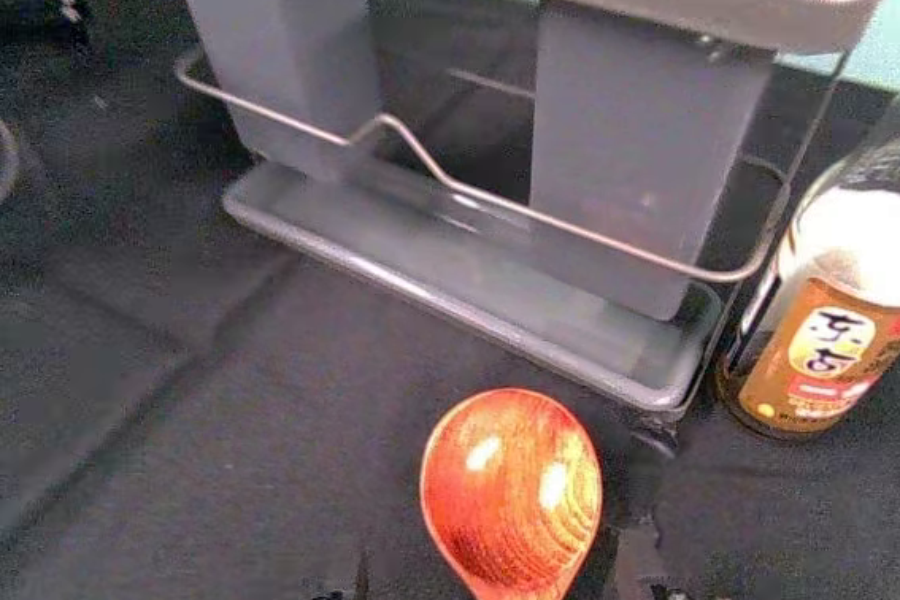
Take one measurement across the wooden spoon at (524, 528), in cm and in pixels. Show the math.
Actual size ≈ 5.4 cm
Opposite edges: (452, 567), (602, 487)
Size in pixels = √((602 − 452)² + (567 − 487)²) = 170 px
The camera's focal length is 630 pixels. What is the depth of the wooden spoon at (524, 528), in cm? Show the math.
Depth = focal length × actual size ÷ size in pixels = 630 × 5.4 ÷ 170 = 20.0 cm
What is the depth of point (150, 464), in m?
0.246
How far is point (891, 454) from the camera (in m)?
0.230
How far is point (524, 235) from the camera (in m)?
0.293
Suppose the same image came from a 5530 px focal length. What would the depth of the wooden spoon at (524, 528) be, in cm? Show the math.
Depth = focal length × actual size ÷ size in pixels = 5530 × 5.4 ÷ 170 = 175.7 cm
